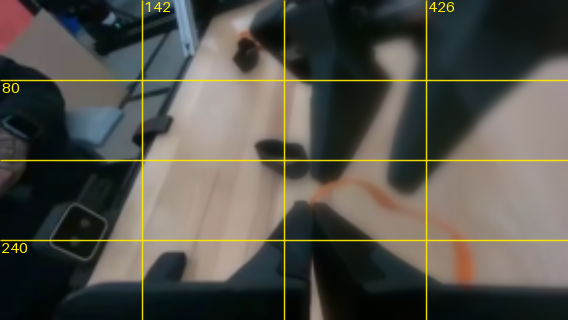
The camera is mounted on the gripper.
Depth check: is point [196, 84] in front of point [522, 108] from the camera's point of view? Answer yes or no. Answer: No.
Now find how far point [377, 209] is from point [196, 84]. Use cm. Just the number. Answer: 31.6
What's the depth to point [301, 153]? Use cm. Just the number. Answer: 26.8
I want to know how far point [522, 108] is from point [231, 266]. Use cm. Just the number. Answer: 25.0
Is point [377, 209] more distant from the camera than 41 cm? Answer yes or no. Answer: No.
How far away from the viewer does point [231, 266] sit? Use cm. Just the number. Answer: 25.1
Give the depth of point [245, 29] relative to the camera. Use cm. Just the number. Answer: 49.0
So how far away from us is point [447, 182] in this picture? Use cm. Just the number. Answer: 22.4
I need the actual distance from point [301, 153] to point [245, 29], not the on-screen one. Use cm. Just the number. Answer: 30.4
